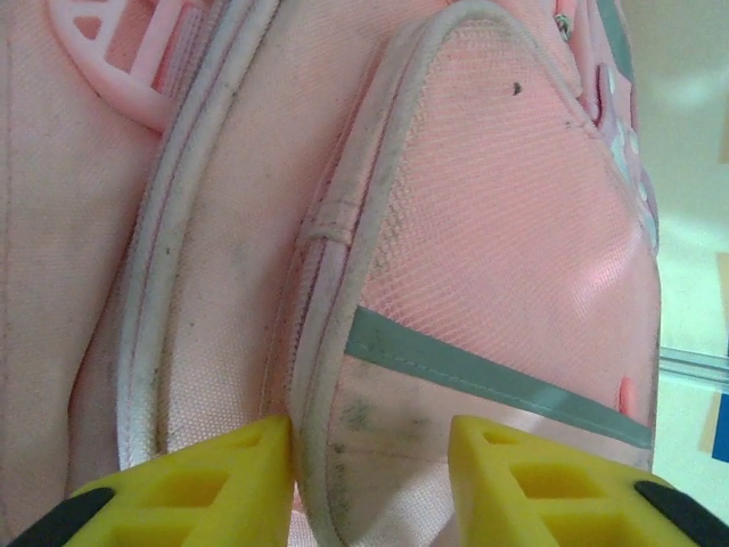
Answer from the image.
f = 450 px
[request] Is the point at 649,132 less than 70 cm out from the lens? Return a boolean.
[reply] true
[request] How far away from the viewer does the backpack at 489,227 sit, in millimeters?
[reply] Looks like 125 mm.
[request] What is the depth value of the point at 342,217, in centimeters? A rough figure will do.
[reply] Depth: 9 cm.
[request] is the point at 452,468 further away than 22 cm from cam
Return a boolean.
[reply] false
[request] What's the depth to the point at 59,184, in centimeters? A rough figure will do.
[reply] Somewhere near 9 cm.
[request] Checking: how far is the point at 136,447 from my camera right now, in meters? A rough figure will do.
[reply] Somewhere near 0.09 m.
